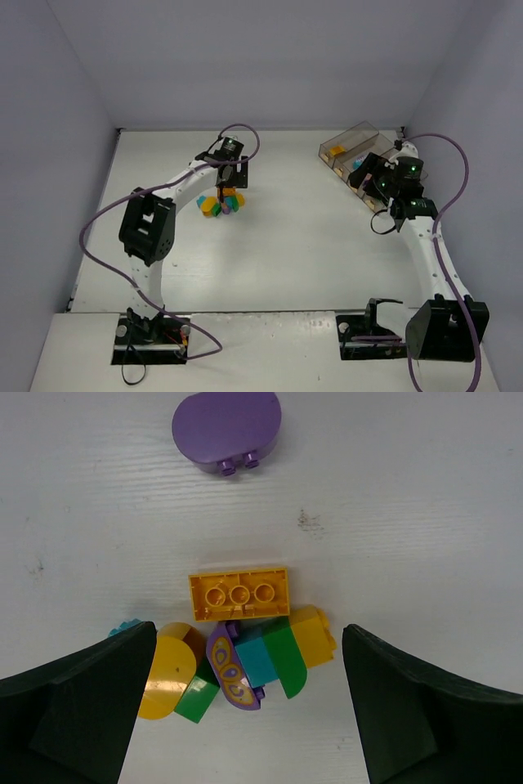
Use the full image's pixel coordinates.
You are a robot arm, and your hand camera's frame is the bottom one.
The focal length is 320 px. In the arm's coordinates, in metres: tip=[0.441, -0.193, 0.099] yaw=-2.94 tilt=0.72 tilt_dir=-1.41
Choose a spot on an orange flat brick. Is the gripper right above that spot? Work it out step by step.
Orange flat brick: at (239, 594)
Where the gripper would land: (247, 603)
Error right in the picture ≈ -0.006 m
Error up in the picture ≈ 0.006 m
Picture right, in the arm's axes = (cos(yaw), sin(yaw)) = (cos(-2.94), sin(-2.94)) = (-0.980, -0.200)
Picture up, in the arm's axes = (-sin(yaw), cos(yaw)) = (0.200, -0.980)
Move = error right × picture right + error up × picture up = -0.006 × (-0.980, -0.200) + 0.006 × (0.200, -0.980) = (0.007, -0.005) m
Goal = tip + move = (0.441, -0.193) + (0.007, -0.005) = (0.448, -0.198) m
Distance to move = √(0.007² + (-0.005)²) = 0.009 m
Lined up (within 0.02 m)? 0.009 < 0.02, so yes
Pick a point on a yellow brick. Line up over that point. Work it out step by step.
Yellow brick: at (316, 631)
Where the gripper would land: (247, 603)
Error right in the picture ≈ 0.044 m
Error up in the picture ≈ -0.015 m
Picture right, in the arm's axes = (cos(yaw), sin(yaw)) = (cos(-2.94), sin(-2.94)) = (-0.980, -0.200)
Picture up, in the arm's axes = (-sin(yaw), cos(yaw)) = (0.200, -0.980)
Move = error right × picture right + error up × picture up = 0.044 × (-0.980, -0.200) + (-0.015) × (0.200, -0.980) = (-0.046, 0.006) m
Goal = tip + move = (0.441, -0.193) + (-0.046, 0.006) = (0.395, -0.187) m
Distance to move = √((-0.046)² + 0.006²) = 0.046 m
Lined up before the move (within 0.02 m)? 0.046 ≥ 0.02, so no
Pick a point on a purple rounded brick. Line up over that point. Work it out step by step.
Purple rounded brick: at (227, 429)
Where the gripper would land: (247, 603)
Error right in the picture ≈ -0.012 m
Error up in the picture ≈ 0.103 m
Picture right, in the arm's axes = (cos(yaw), sin(yaw)) = (cos(-2.94), sin(-2.94)) = (-0.980, -0.200)
Picture up, in the arm's axes = (-sin(yaw), cos(yaw)) = (0.200, -0.980)
Move = error right × picture right + error up × picture up = -0.012 × (-0.980, -0.200) + 0.103 × (0.200, -0.980) = (0.032, -0.099) m
Goal = tip + move = (0.441, -0.193) + (0.032, -0.099) = (0.473, -0.292) m
Distance to move = √(0.032² + (-0.099)²) = 0.104 m
Lined up before the move (within 0.02 m)? 0.104 ≥ 0.02, so no
